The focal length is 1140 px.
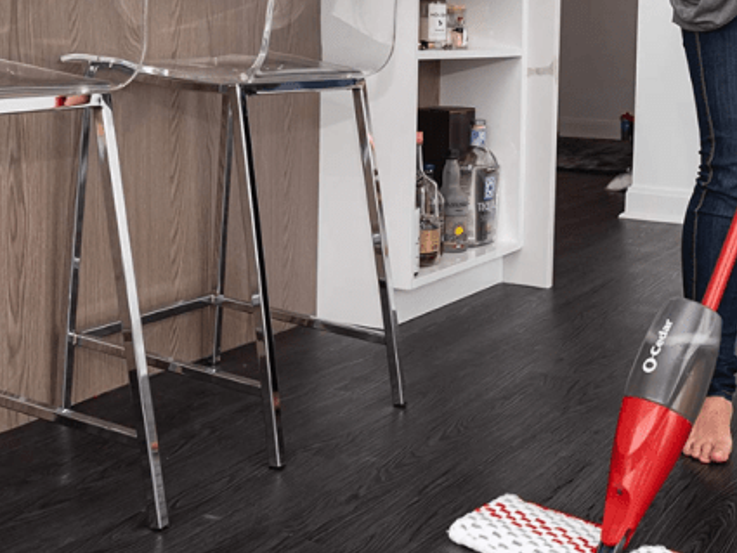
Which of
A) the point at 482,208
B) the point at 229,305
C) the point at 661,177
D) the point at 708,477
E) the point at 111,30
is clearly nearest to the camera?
the point at 111,30

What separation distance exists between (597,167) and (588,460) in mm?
3662

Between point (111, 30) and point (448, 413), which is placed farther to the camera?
point (448, 413)

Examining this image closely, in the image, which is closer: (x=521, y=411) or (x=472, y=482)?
(x=472, y=482)

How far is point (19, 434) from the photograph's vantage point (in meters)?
1.78

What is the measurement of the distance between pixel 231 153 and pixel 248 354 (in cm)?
43

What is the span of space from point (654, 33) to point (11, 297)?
2652 mm

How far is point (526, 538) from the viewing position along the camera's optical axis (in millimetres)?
1371

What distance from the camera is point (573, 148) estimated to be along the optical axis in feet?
19.4

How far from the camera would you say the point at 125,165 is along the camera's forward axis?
1.93m

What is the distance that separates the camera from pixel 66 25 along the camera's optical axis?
1.26 meters

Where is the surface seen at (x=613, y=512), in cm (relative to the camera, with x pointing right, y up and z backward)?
(28, -27, -129)

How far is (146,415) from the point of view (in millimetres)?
1439

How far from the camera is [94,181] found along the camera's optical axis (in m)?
1.91

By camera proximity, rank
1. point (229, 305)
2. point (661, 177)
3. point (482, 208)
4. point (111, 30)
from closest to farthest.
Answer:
point (111, 30), point (229, 305), point (482, 208), point (661, 177)

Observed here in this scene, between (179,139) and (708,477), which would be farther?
(179,139)

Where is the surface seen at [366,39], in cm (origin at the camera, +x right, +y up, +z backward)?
(0, 38, -179)

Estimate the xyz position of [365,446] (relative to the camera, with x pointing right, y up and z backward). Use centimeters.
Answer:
(-1, -26, -173)

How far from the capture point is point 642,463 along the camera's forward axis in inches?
49.9

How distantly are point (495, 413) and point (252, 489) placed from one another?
49cm

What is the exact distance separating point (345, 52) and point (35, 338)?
674mm

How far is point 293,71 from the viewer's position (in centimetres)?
169

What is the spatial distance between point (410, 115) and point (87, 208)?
2.21ft
